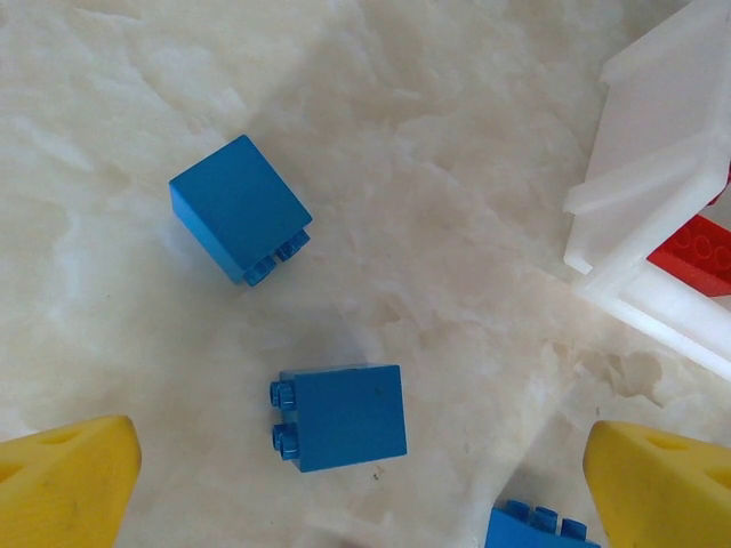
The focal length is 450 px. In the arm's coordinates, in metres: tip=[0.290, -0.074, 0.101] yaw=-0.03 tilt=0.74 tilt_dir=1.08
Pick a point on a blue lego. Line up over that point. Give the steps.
Blue lego: at (232, 200)
Where the gripper would land: (294, 413)
Error right in the image ≈ -0.024 m
Error up in the image ≈ 0.070 m
Image right, in the arm's axes = (cos(yaw), sin(yaw)) = (cos(-0.03), sin(-0.03)) = (1.000, -0.030)
Image up, in the arm's axes = (-sin(yaw), cos(yaw)) = (0.030, 1.000)
Move = error right × image right + error up × image up = -0.024 × (1.000, -0.030) + 0.070 × (0.030, 1.000) = (-0.022, 0.071) m
Goal = tip + move = (0.290, -0.074) + (-0.022, 0.071) = (0.268, -0.003) m
Distance to move = √((-0.022)² + 0.071²) = 0.074 m
Lined up to begin with (within 0.02 m)? 0.074 ≥ 0.02, so no
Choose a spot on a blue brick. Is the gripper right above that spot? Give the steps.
Blue brick: at (516, 525)
Where the gripper would land: (294, 413)
Error right in the image ≈ 0.098 m
Error up in the image ≈ -0.049 m
Image right, in the arm's axes = (cos(yaw), sin(yaw)) = (cos(-0.03), sin(-0.03)) = (1.000, -0.030)
Image up, in the arm's axes = (-sin(yaw), cos(yaw)) = (0.030, 1.000)
Move = error right × image right + error up × image up = 0.098 × (1.000, -0.030) + (-0.049) × (0.030, 1.000) = (0.097, -0.052) m
Goal = tip + move = (0.290, -0.074) + (0.097, -0.052) = (0.387, -0.126) m
Distance to move = √(0.097² + (-0.052)²) = 0.110 m
Lined up (within 0.02 m)? 0.110 ≥ 0.02, so no
